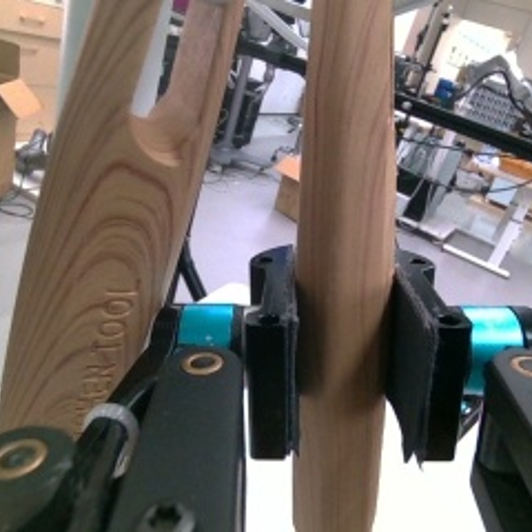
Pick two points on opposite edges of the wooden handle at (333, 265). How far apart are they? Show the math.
True span ~ 1.8 cm
Opposite edges: (297, 265), (393, 266)
Apparent span = sqrt((393 - 297)**2 + (266 - 265)**2) = 96 px
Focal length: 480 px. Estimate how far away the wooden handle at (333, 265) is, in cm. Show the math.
Depth = focal length * true span / apparent span = 480 * 1.8 / 96 = 9.0 cm
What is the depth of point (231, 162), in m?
3.77
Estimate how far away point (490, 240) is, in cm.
414.1
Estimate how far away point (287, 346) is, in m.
0.08
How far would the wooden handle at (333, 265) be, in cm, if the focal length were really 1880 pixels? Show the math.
Depth = focal length * true span / apparent span = 1880 * 1.8 / 96 = 35.2 cm
